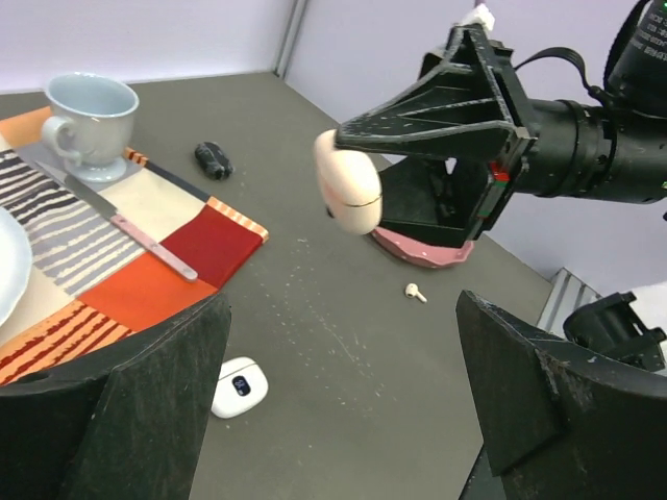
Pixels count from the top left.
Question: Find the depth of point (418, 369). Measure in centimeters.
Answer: Around 45.9 cm.

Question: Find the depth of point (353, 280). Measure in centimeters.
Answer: Around 52.0 cm.

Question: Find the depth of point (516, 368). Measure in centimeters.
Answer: Around 9.7 cm.

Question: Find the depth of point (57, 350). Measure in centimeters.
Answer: Around 32.5 cm.

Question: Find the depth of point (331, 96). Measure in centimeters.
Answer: Around 88.1 cm.

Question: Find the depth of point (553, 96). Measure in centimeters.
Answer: Around 64.2 cm.

